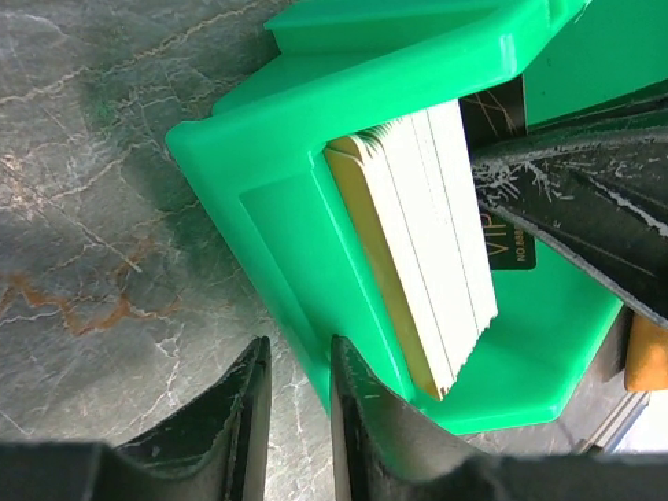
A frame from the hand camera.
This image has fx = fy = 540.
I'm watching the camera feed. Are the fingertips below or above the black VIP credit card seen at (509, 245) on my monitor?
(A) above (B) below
B
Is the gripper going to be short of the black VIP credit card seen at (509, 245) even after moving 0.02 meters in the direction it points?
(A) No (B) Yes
B
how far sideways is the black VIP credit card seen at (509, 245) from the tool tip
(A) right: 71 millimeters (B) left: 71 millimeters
A
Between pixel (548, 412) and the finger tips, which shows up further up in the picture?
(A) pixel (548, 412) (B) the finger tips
B
